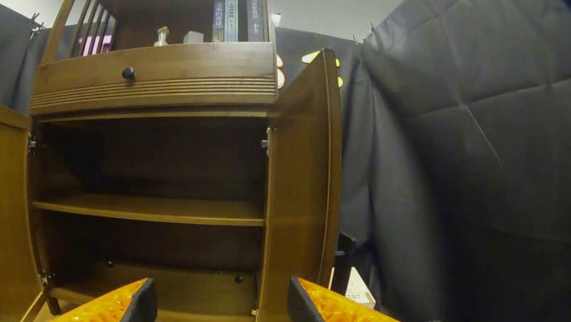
Give me the direct distance from the brown wooden shoe cabinet located at (154, 81) to the surface at (361, 101). [centimetres] Roughly is fine.
Answer: 110 centimetres.
The surface at (361, 101) and the brown wooden shoe cabinet located at (154, 81): which one is nearer to the camera?
Answer: The brown wooden shoe cabinet located at (154, 81).
How far is the surface at (66, 103) from me, looking through this camera? [centimetres] Roughly is fine.
Answer: 40 centimetres.
How far does the camera sit from the surface at (2, 187)? [centimetres] Roughly is fine.
Answer: 30 centimetres.
